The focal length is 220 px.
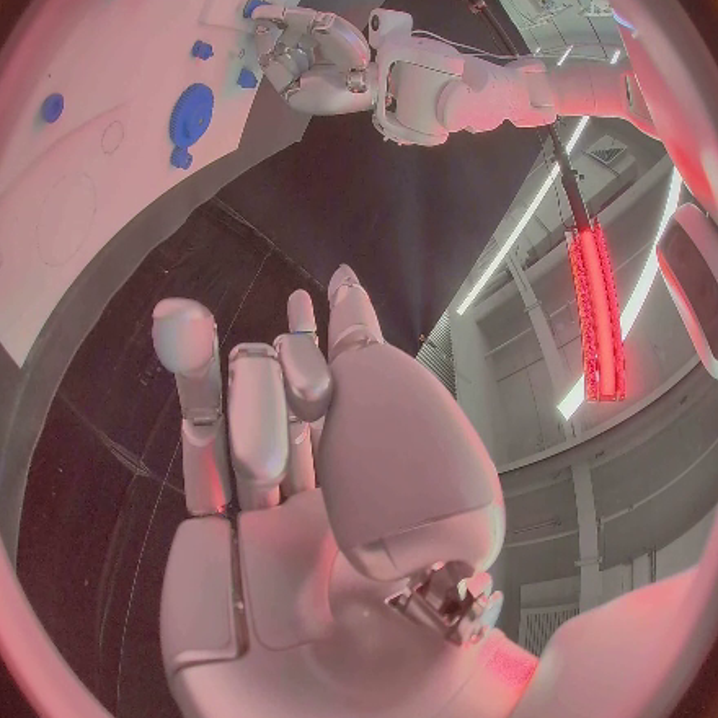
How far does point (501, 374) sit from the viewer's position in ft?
8.697

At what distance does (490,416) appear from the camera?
2289 millimetres

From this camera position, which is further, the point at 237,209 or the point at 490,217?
the point at 490,217

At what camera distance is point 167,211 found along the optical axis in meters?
0.196

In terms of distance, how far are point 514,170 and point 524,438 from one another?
2267 millimetres

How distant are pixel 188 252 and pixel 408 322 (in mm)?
1262

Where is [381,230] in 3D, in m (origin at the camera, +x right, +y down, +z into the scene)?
(0.117, -0.532, 1.069)

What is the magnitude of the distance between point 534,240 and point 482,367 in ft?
6.302

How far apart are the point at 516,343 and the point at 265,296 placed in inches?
119.94

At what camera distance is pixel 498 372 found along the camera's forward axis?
2.694 m

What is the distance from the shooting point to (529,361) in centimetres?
239.4

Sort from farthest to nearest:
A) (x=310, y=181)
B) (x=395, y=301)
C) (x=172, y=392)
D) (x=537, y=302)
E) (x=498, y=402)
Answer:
(x=498, y=402) > (x=537, y=302) > (x=395, y=301) > (x=310, y=181) > (x=172, y=392)

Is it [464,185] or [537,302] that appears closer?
[464,185]

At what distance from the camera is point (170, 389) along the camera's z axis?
21.70 inches

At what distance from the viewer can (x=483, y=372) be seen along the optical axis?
2556 mm

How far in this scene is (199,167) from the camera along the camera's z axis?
212 mm

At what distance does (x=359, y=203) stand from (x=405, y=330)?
28.57 inches

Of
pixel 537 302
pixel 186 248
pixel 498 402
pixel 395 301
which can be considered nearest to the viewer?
pixel 186 248

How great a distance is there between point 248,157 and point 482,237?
1.299 m

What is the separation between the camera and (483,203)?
3.402 ft

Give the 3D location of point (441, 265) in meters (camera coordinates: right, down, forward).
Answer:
(0.497, -0.449, 1.229)

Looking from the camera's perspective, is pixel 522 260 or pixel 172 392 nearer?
pixel 172 392

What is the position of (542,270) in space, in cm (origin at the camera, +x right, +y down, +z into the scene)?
(255.4, -96.8, 235.2)
